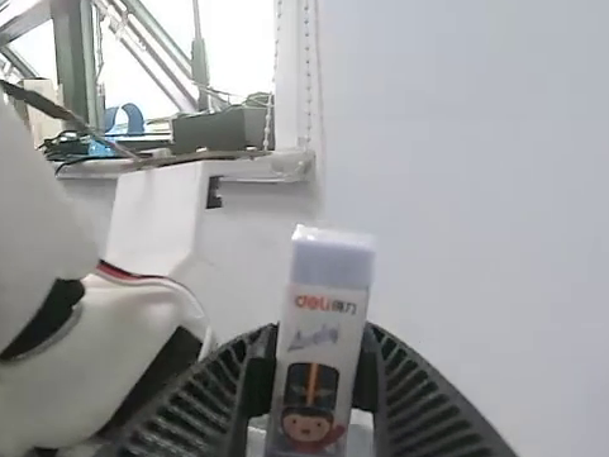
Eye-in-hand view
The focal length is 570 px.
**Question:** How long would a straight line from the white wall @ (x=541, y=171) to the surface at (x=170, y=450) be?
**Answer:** 37.3 centimeters.

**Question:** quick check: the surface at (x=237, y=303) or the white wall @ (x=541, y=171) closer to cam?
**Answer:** The white wall @ (x=541, y=171).

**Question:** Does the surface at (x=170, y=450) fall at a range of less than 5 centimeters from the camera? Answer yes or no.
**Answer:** No.

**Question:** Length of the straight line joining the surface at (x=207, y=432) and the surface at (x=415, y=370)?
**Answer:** 3.9 centimeters.

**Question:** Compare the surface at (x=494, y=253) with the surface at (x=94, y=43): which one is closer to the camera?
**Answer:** The surface at (x=494, y=253).

